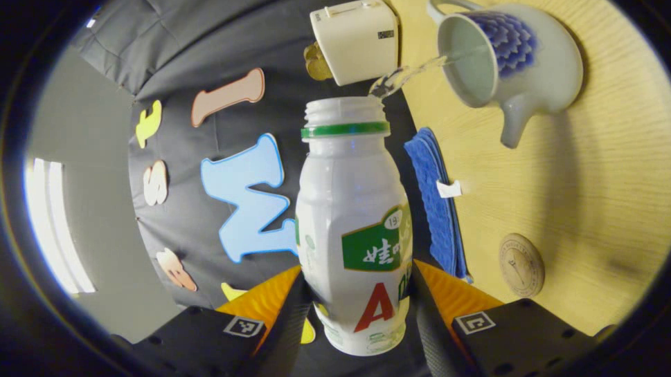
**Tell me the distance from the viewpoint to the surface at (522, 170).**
151 millimeters

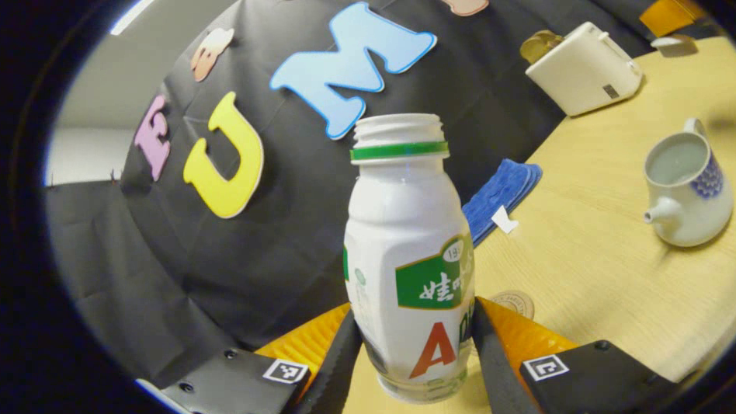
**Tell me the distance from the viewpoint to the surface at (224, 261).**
787 millimeters

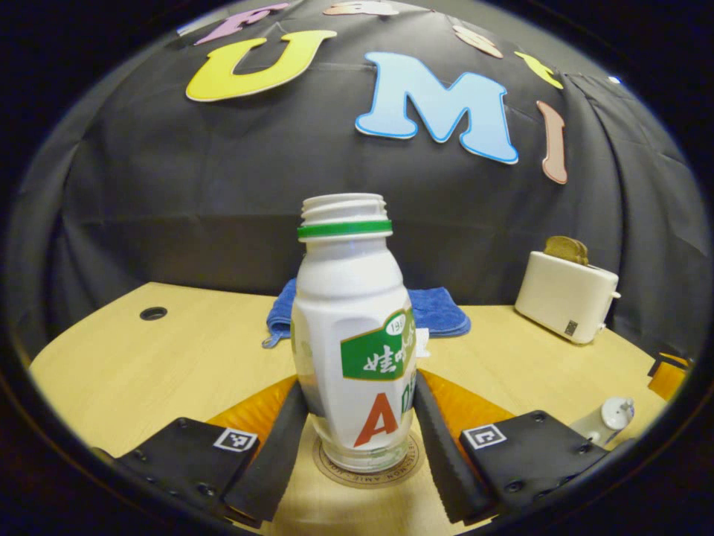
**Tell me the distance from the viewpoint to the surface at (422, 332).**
322 millimeters

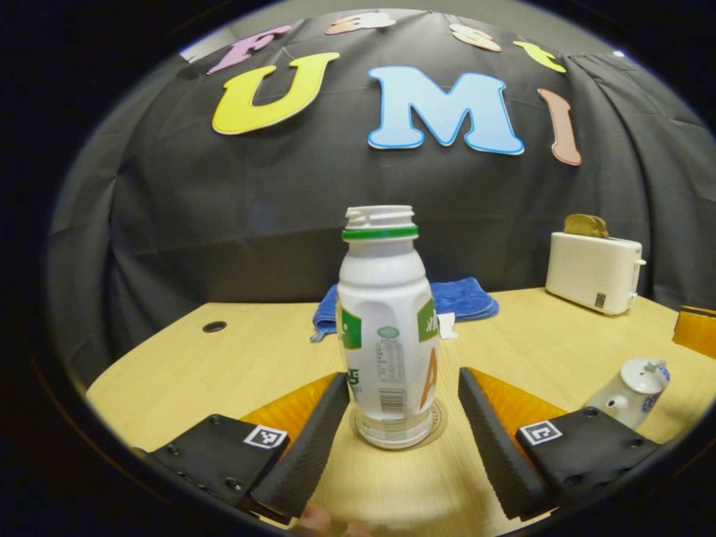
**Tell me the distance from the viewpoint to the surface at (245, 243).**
535 millimeters

